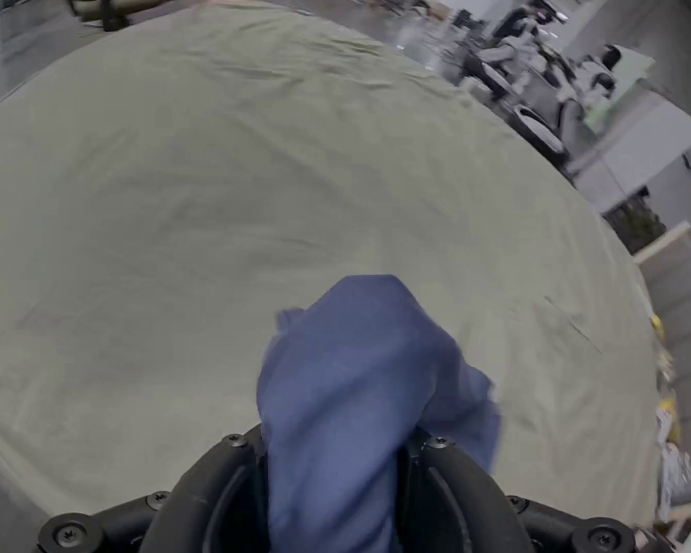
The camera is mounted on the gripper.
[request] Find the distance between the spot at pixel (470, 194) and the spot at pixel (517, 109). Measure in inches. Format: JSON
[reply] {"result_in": 115.1}
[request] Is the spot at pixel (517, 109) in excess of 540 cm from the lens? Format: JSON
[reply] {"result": false}
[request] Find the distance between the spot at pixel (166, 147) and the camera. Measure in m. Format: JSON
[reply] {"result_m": 0.253}
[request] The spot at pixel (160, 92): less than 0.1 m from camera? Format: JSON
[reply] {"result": false}
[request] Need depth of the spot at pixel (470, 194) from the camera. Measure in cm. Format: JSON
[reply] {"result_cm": 42.3}
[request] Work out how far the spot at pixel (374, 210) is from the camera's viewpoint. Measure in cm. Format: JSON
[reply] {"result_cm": 31.4}
